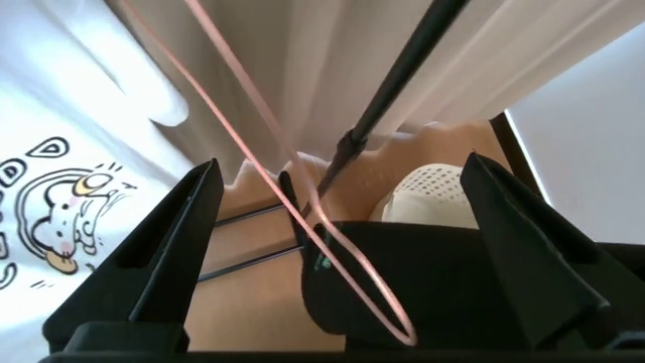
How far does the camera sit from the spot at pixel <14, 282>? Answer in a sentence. I'd say 12.7 inches.
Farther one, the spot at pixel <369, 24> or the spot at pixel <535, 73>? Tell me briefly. Looks like the spot at pixel <535, 73>.
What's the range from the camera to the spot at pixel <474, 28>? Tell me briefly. Close to 25.2 inches.
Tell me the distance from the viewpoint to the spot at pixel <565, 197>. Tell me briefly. 47.9 inches, roughly.
